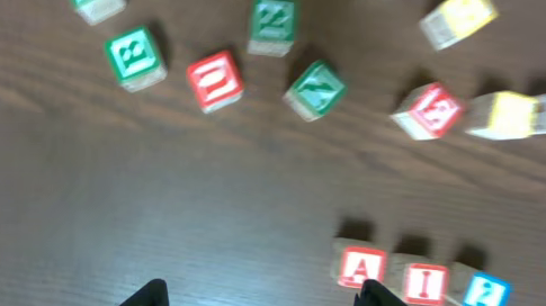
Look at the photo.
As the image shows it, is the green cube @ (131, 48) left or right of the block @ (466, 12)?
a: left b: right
a
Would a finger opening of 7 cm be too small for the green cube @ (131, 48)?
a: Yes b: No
b
